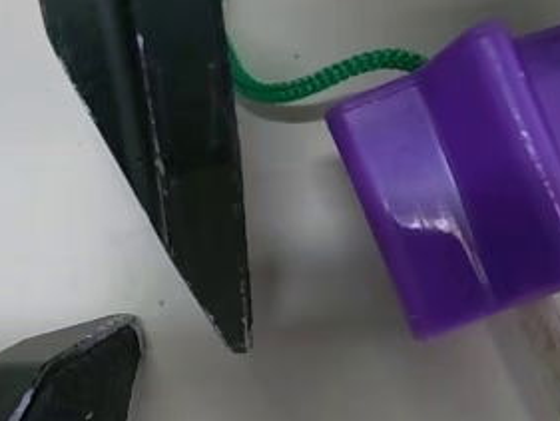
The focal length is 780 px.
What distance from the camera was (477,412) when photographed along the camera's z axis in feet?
0.331

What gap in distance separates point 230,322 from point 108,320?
20 millimetres

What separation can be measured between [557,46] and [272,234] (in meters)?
0.043

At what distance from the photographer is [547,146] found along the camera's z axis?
77 mm

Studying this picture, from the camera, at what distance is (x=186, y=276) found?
8.1 centimetres

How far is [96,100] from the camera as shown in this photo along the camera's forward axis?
0.074 meters

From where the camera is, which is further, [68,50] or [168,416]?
[168,416]

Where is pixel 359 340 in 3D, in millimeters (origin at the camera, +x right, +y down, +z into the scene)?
(11, 17, 102)

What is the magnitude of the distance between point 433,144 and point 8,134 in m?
0.057

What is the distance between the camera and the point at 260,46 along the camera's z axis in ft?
0.358

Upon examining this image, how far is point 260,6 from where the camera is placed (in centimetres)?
11.0

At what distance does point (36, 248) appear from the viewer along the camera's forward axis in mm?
105

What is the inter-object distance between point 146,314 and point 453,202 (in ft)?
0.143

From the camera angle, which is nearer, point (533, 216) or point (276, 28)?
point (533, 216)

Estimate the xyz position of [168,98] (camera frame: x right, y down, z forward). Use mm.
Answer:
(-10, -10, 75)

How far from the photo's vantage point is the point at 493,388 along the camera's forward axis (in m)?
0.101

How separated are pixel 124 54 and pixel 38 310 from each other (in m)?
0.044

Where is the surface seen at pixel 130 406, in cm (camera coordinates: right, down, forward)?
(-1.9, 2.5, 10.1)

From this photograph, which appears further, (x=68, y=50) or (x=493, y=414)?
(x=493, y=414)

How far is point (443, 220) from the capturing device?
0.083 metres
